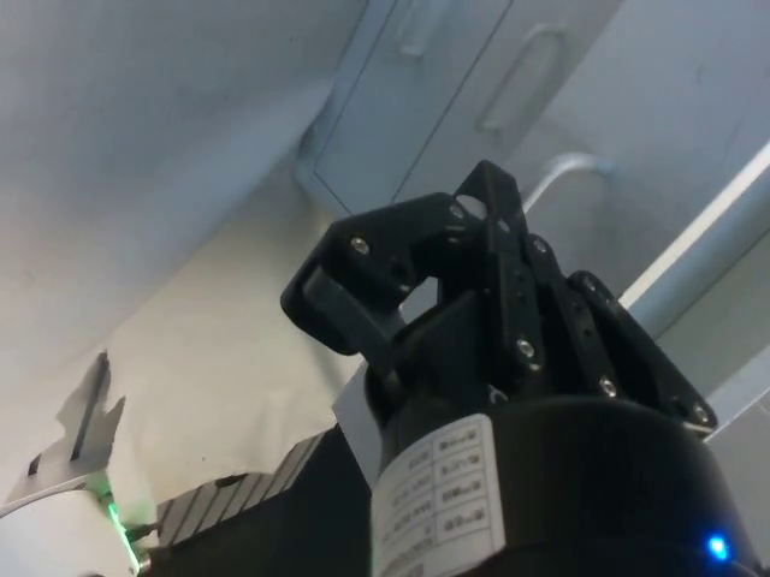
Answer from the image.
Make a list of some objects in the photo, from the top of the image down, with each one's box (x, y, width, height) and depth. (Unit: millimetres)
1. gray cabinet: [315, 0, 195, 212], 470 mm
2. gray cabinet: [397, 0, 224, 200], 418 mm

